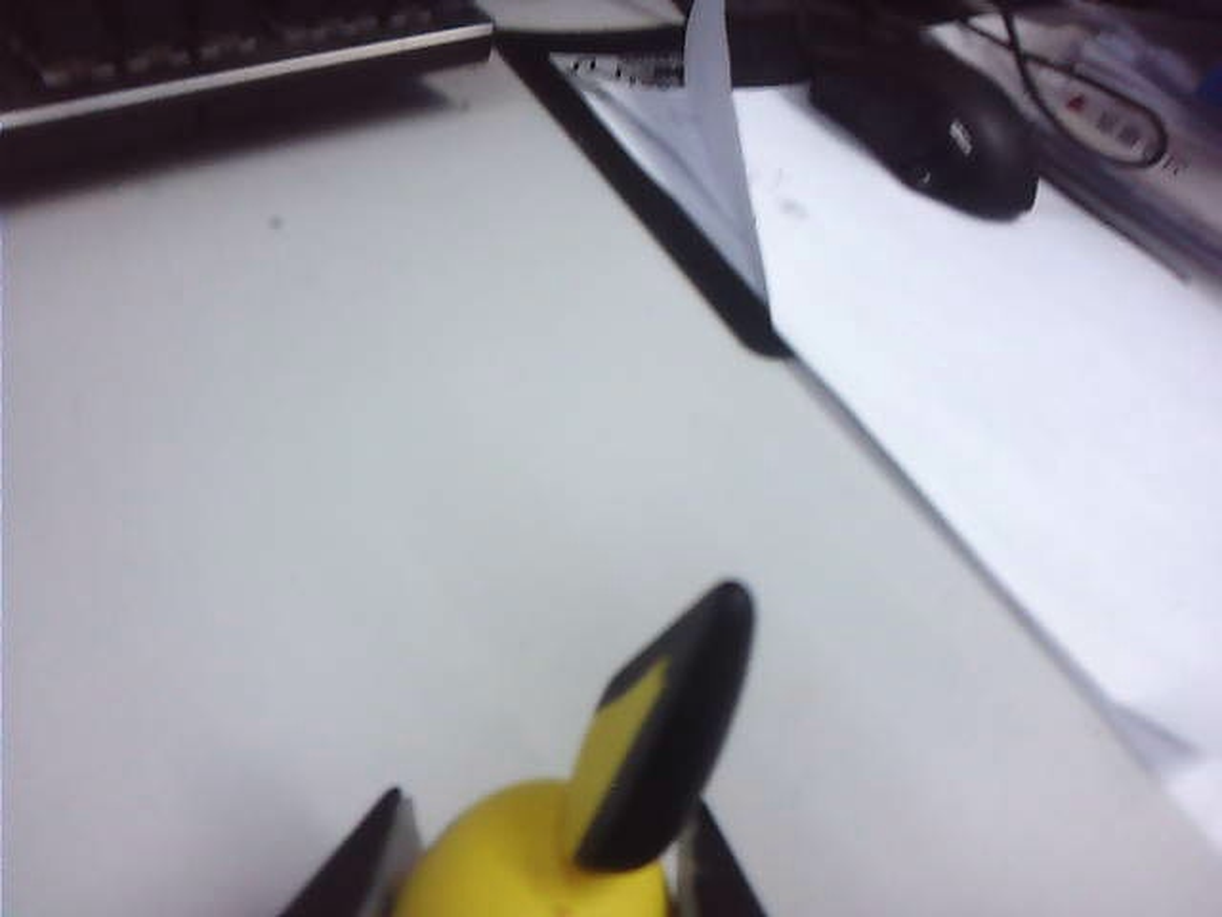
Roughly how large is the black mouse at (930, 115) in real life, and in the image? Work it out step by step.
Actual size ≈ 10.6 cm
Opposite edges: (849, 46), (1031, 203)
Apparent size = √((1031 - 849)² + (203 - 46)²) = 240 px
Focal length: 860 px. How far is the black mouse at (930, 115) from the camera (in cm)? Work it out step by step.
Distance from the camera = focal length · actual size / apparent size = 860 · 10.6 / 240 = 38.0 cm
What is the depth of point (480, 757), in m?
0.144
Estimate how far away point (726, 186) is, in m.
0.289
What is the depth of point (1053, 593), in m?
0.210
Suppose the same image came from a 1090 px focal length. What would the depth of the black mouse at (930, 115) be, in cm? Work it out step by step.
Distance from the camera = focal length · actual size / apparent size = 1090 · 10.6 / 240 = 48.1 cm
